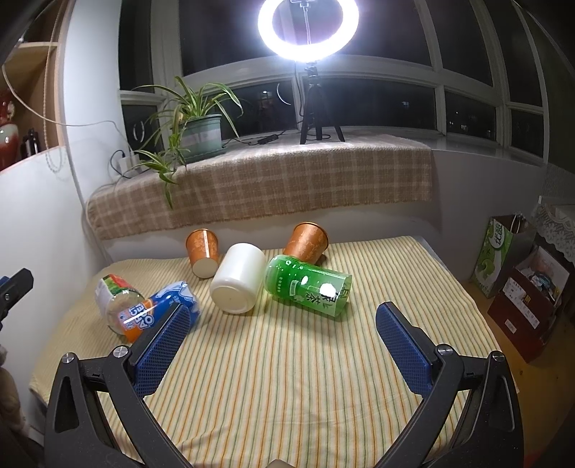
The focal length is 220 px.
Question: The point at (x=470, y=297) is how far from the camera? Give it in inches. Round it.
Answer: 10in

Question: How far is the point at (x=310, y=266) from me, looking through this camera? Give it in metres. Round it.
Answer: 0.31m

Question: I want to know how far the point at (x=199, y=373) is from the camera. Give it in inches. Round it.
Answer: 9in

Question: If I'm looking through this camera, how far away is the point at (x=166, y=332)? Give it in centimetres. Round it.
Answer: 8cm

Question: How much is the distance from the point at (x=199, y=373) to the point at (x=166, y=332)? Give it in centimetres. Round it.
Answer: 20cm

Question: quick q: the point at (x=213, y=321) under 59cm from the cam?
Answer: yes

